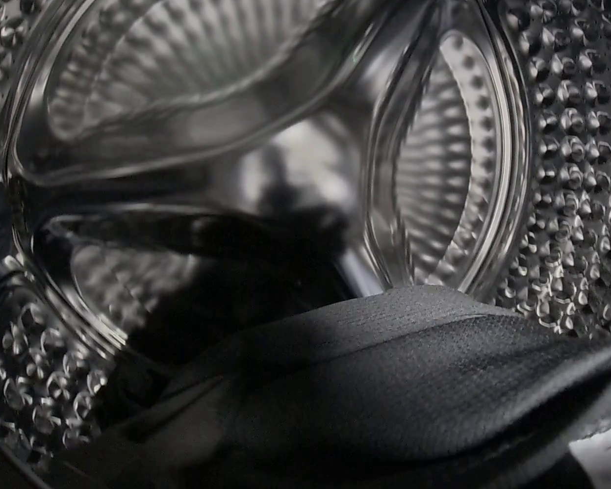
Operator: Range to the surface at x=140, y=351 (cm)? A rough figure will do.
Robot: 22 cm
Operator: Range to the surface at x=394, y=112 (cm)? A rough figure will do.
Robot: 16 cm
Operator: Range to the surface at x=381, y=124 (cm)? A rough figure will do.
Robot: 16 cm
